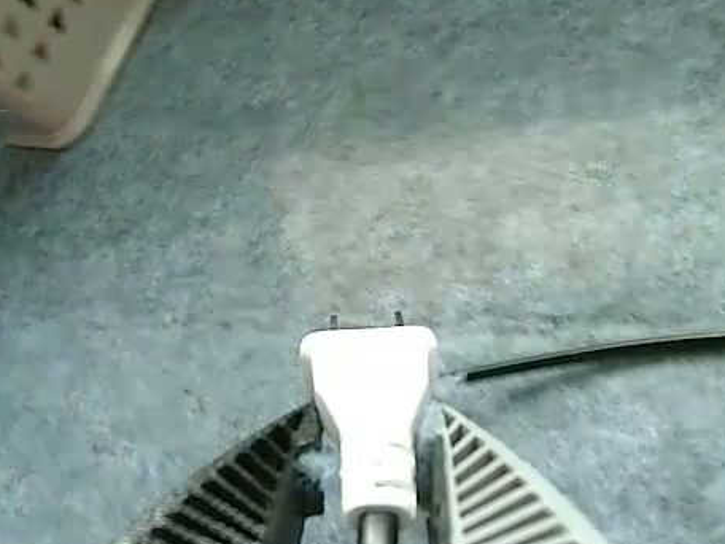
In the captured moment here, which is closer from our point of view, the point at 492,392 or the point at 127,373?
the point at 492,392

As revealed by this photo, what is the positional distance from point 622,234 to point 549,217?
2.0cm

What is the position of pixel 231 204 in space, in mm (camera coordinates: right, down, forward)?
(-47, -24, 260)

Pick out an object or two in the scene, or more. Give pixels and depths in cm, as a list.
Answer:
- white two-prong plug [369,390]: 12.2 cm

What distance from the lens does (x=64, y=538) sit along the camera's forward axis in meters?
0.234

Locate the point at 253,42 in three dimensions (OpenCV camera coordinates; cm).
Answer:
(-4.3, -9.1, 29.2)

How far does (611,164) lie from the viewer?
19.1cm

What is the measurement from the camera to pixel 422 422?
12.1 centimetres

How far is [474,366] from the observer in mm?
186

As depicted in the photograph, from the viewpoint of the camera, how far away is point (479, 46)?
23.1 cm

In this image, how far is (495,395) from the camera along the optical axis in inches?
7.09

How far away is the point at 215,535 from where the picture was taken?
0.308 feet

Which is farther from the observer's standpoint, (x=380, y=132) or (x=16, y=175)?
(x=16, y=175)

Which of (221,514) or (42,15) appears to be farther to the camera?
(42,15)

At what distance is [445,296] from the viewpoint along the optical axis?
19.9 centimetres

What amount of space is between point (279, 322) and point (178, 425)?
47mm

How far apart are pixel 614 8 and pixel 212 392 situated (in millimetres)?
166

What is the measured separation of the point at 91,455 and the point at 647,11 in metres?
0.222
